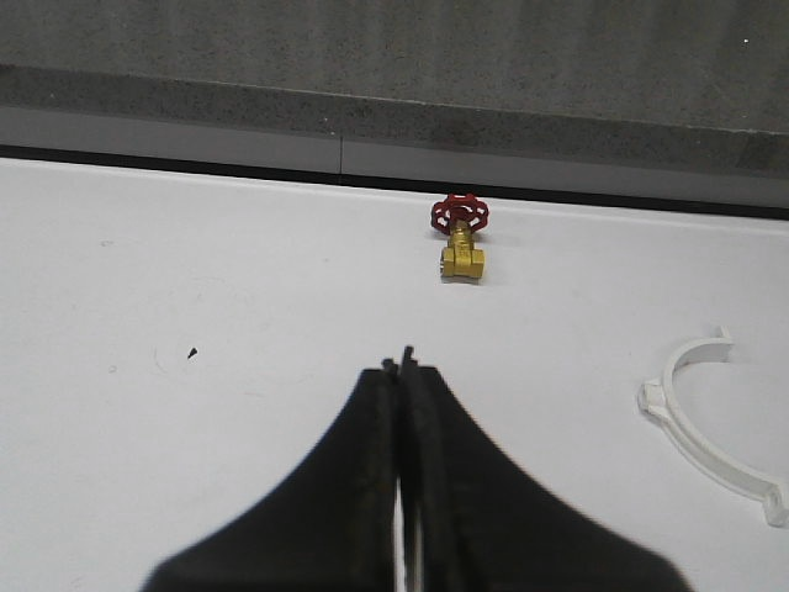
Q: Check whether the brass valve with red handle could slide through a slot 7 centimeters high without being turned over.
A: Yes
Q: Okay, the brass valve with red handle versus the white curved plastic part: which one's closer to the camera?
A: The white curved plastic part
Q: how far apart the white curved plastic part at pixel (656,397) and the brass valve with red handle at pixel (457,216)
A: ~21.7 centimeters
